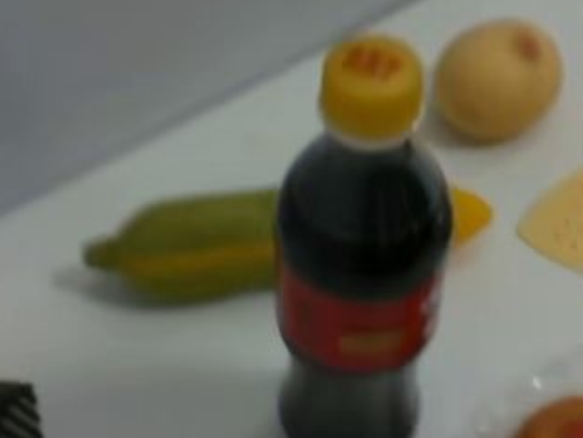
Estimate the distance from the camera to the spot at (30,297). Report lengths in centimeters. Just the number. Answer: 50.1
Give the pixel coordinates of the bottle. It may not be in the frame, in which case answer "not visible". Answer: (357,271)
Who's closer to the camera, the spot at (148,276) or the spot at (282,74)? Answer: spot at (148,276)
